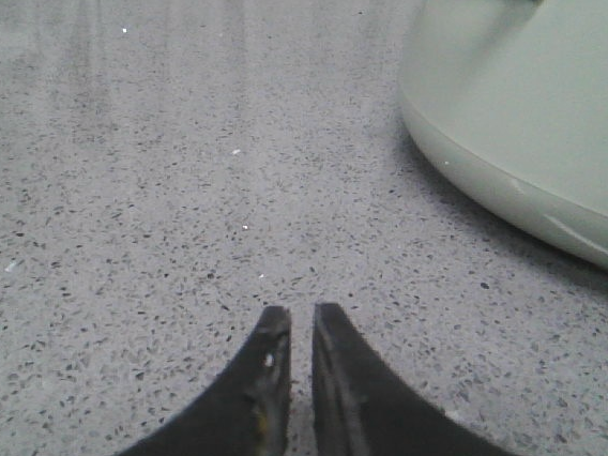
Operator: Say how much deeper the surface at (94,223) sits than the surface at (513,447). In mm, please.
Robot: ~61 mm
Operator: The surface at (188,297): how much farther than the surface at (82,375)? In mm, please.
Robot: ~29 mm
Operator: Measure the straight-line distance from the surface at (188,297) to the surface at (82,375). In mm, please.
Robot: ~42 mm
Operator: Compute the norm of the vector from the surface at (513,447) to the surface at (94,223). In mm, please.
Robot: ~168 mm
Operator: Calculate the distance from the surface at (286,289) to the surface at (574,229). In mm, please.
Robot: ~106 mm
